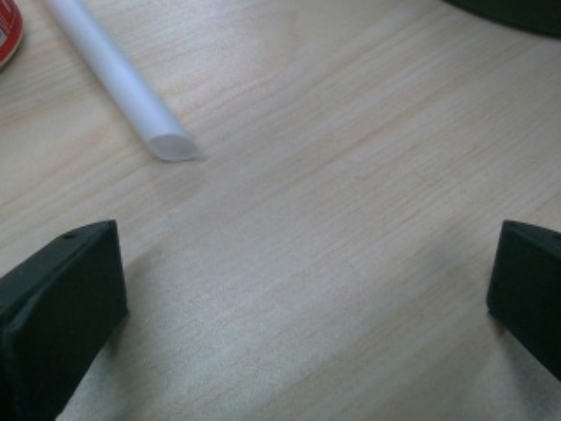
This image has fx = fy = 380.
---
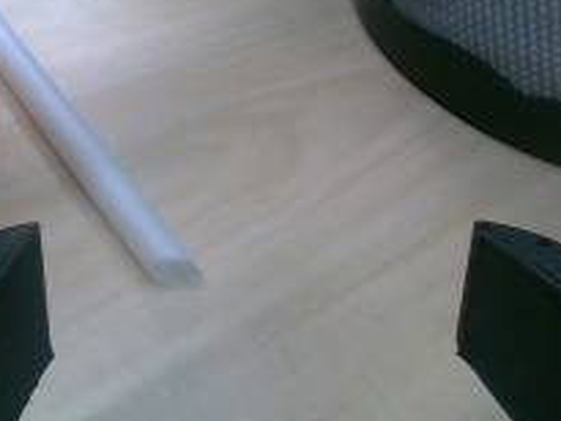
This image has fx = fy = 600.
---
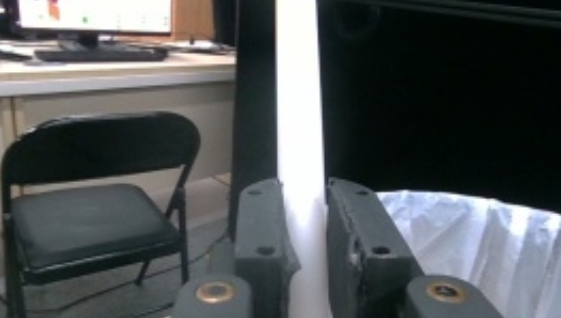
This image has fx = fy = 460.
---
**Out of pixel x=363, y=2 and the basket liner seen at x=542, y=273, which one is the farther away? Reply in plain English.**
It would be pixel x=363, y=2.

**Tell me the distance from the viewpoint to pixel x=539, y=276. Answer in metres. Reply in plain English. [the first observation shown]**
Roughly 0.075m from the viewpoint.

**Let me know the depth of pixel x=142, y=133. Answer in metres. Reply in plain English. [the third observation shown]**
The depth is 1.035m.

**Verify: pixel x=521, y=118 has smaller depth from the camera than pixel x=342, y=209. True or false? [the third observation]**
False

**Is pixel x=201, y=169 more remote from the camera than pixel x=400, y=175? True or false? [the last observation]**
True

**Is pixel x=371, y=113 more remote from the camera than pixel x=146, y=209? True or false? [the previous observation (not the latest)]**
True

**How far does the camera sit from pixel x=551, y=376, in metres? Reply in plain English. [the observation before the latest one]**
It's about 0.083m away.

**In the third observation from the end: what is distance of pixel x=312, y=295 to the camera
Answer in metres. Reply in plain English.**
Estimated at 0.099m.

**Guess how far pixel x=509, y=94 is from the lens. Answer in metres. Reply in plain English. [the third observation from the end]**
About 0.133m.

